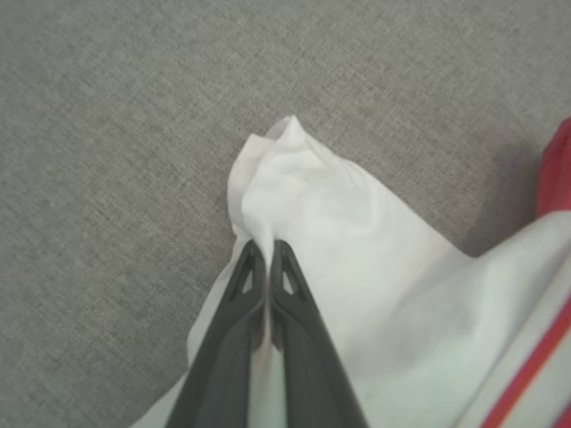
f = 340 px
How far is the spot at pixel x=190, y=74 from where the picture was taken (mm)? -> 120 millimeters
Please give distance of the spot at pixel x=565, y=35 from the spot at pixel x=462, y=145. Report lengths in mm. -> 79 millimeters
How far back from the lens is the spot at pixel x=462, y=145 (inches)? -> 5.2 inches
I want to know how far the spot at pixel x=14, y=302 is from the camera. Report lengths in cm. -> 10.2 centimeters
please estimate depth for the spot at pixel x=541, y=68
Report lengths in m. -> 0.147 meters
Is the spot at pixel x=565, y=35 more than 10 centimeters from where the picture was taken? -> Yes
